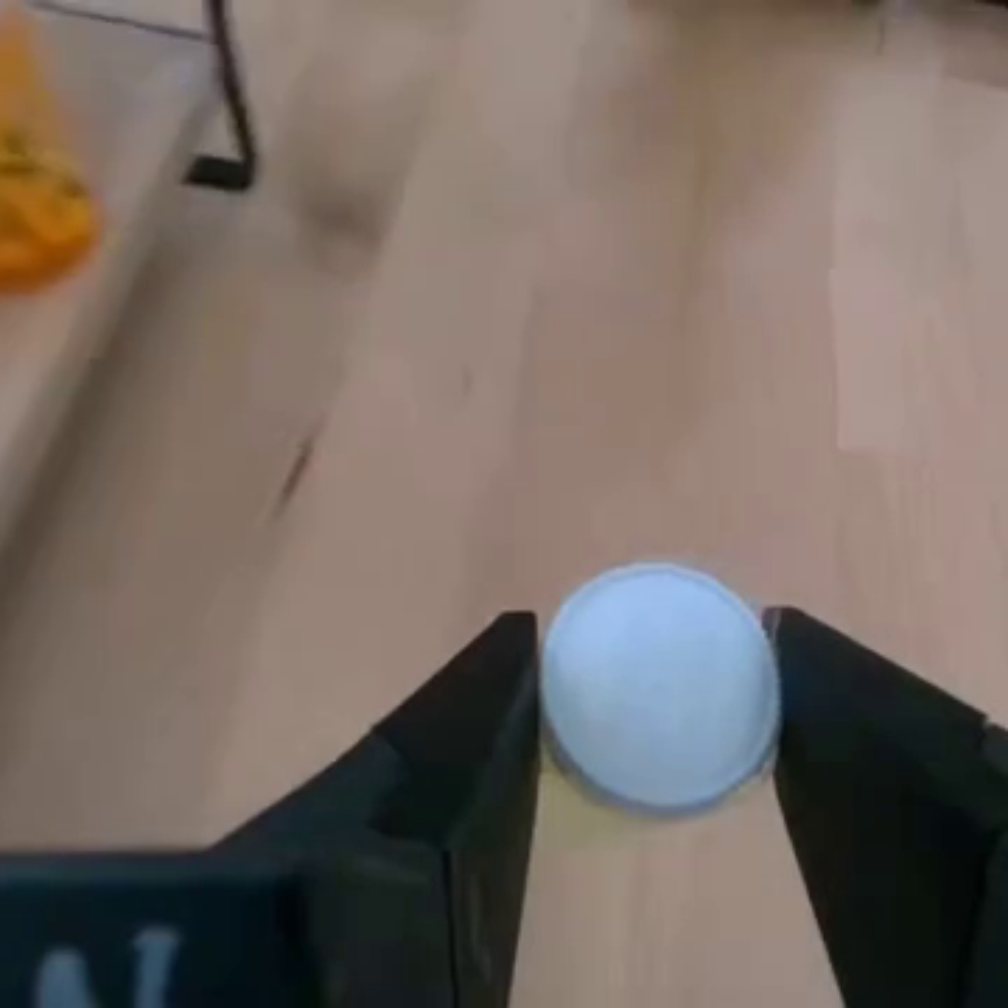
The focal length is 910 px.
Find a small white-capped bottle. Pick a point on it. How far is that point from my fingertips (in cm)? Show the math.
Where the fingertips would meet: pixel (673, 651), depth ~ 10.9 cm
Small white-capped bottle: pixel (659, 687), depth ~ 9.3 cm
Ahead = object depth - fingertip depth = 9.3 - 10.9 = -1.6 cm
Right of the fingertips ~ -0.3 cm
Down from the fingertips ~ 0.1 cm
Straight-line distance = sqrt(ahead**2 + right**2 + down**2) = sqrt((-1.6)**2 + (-0.3)**2 + 0.1**2) = 1.6 cm
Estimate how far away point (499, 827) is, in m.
0.074
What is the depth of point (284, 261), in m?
0.269
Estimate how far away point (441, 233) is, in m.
0.283
